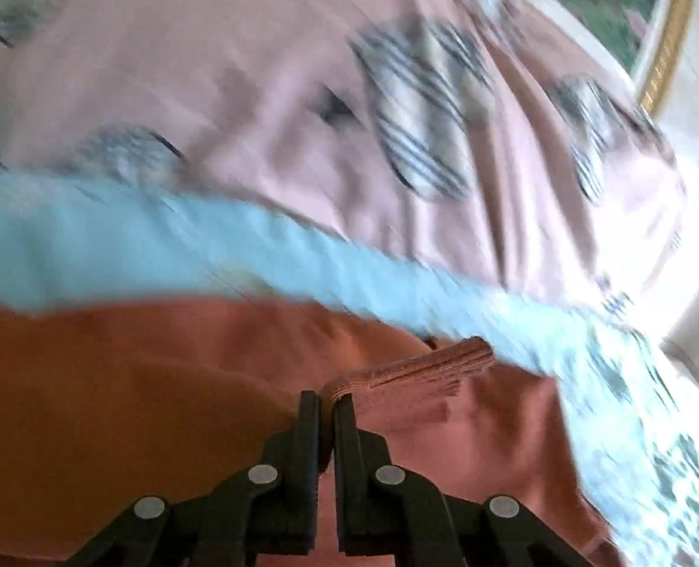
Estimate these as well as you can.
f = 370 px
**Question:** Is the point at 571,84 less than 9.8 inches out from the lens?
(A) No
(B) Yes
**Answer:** (A)

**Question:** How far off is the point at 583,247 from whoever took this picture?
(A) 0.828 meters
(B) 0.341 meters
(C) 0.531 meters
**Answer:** (C)

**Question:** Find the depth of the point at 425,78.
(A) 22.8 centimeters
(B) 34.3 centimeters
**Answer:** (B)

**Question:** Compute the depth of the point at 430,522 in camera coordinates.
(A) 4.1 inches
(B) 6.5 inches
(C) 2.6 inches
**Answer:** (C)

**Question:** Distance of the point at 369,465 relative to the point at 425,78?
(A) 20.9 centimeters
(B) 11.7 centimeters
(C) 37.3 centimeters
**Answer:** (C)

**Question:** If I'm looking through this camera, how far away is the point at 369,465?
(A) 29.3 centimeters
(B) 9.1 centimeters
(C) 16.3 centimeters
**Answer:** (B)

